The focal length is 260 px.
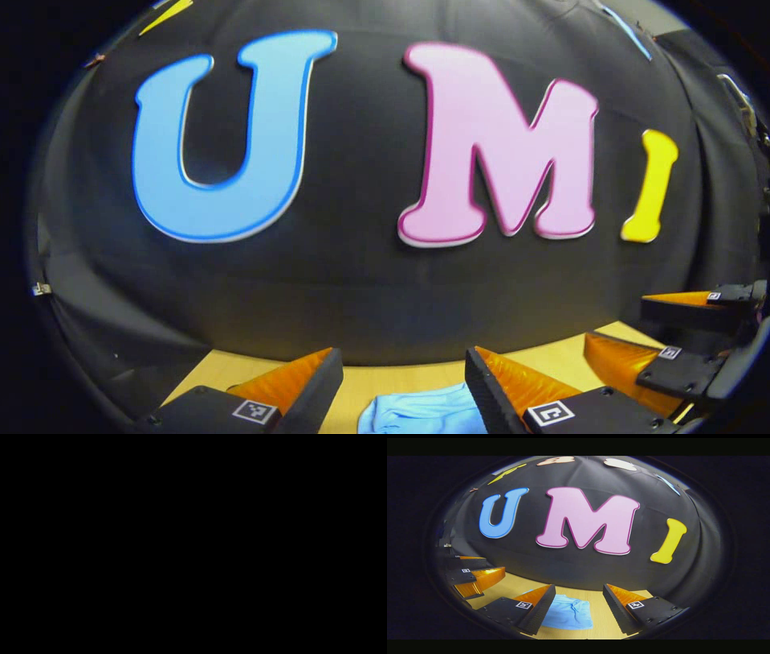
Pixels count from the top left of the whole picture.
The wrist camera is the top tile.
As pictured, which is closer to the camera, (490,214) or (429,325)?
(490,214)

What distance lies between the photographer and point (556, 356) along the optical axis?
0.392 metres

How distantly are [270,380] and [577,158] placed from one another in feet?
1.496

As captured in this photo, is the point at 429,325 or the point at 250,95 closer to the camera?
the point at 250,95

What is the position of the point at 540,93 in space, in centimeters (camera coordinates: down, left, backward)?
(-21.3, -21.8, -29.1)

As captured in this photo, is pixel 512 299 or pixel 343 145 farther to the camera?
pixel 512 299

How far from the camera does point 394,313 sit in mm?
350

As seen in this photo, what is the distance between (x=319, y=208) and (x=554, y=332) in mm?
533

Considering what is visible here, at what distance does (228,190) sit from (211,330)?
31.1cm

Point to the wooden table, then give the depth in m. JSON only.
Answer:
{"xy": [559, 361], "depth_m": 0.375}

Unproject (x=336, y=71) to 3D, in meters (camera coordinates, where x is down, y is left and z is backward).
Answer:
(-0.199, 0.064, -0.264)

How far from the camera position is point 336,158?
0.282 meters

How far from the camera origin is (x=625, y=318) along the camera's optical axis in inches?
17.47

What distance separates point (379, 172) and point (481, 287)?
0.231m

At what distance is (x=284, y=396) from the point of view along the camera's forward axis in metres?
0.074

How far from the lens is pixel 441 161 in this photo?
0.965 feet

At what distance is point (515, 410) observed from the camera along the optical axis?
0.058 meters

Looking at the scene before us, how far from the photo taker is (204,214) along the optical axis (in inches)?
10.49
